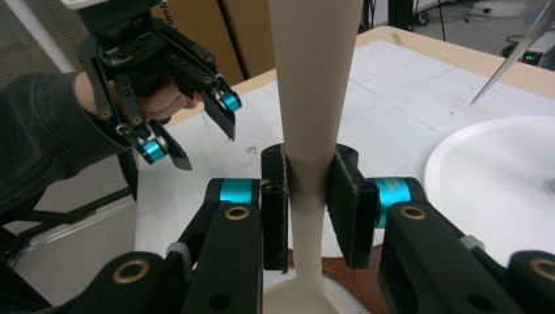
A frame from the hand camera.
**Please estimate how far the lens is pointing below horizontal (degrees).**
roughly 39 deg

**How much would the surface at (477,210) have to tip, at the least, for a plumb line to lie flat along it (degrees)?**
roughly 89 deg

